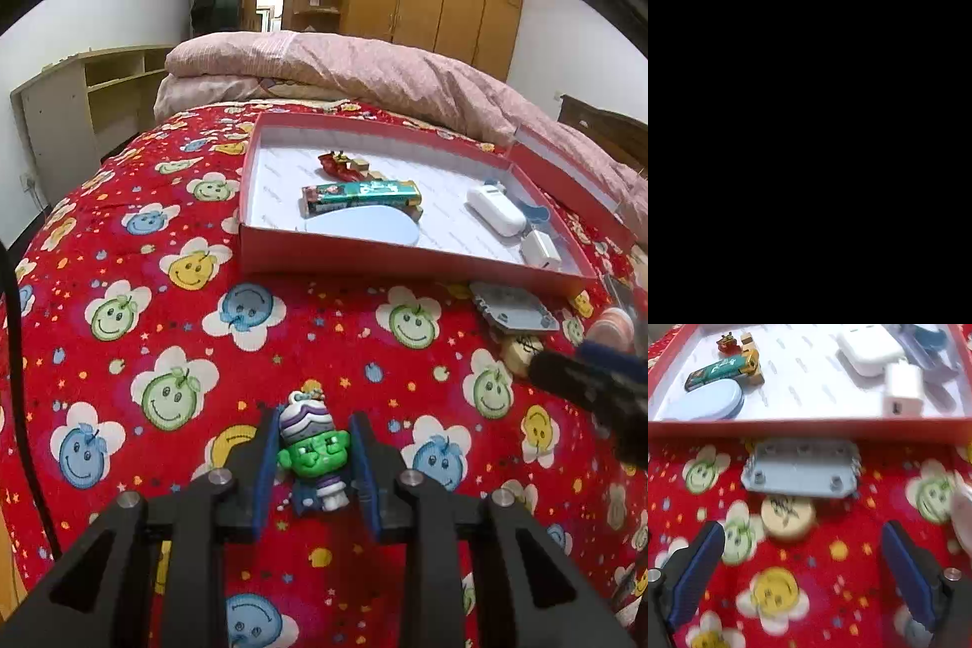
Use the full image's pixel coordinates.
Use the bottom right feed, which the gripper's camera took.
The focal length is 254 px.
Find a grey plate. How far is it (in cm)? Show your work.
Pixel: (801, 472)
Edge pixels: (745, 464), (860, 470)
Size in the image = √((860 - 745)² + (470 - 464)²) = 115 px
Actual size ≈ 7.0 cm
Distance = focal length × actual size / size in the image = 254 × 7.0 / 115 = 15.5 cm
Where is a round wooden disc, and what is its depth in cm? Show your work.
Pixel: (788, 515)
Edge pixels: (761, 516), (815, 521)
Size in the image = √((815 - 761)² + (521 - 516)²) = 54 px
Actual size ≈ 3.0 cm
Distance = focal length × actual size / size in the image = 254 × 3.0 / 54 = 14.1 cm
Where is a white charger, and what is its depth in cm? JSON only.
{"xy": [902, 390], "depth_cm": 14.1}
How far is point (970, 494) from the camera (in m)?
0.097
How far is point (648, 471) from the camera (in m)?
0.193
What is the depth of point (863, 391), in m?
0.178
